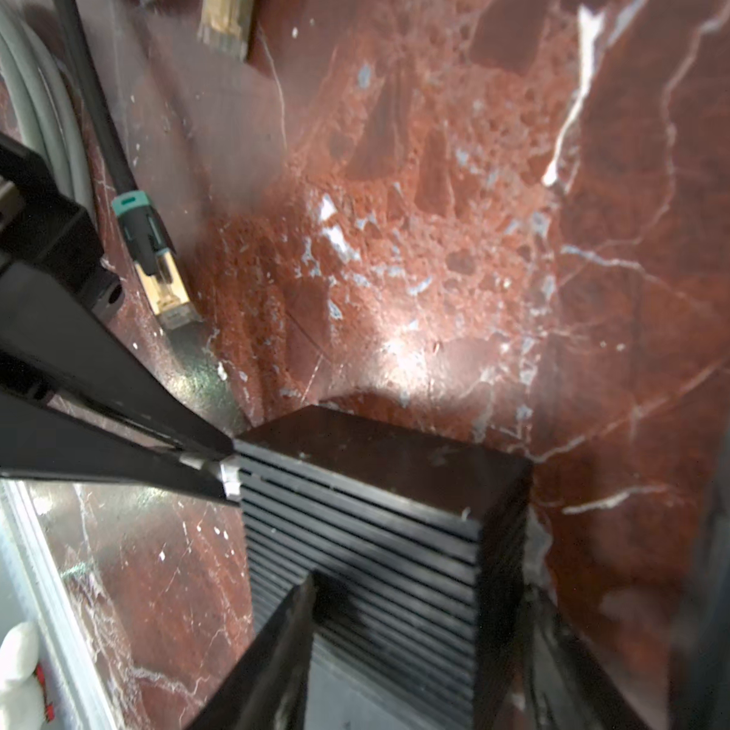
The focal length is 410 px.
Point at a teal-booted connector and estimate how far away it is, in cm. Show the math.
Position in the image: (143, 232)
Edge pixels: (128, 192), (180, 325)
Size in pixels = sqrt((180 - 128)^2 + (325 - 192)^2) = 143 px
Real size ≈ 4.4 cm
Distance from the camera = focal length * real size / size in pixels = 410 * 4.4 / 143 = 12.6 cm
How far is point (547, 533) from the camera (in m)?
0.091
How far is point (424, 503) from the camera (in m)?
0.074
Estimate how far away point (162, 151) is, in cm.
14.9
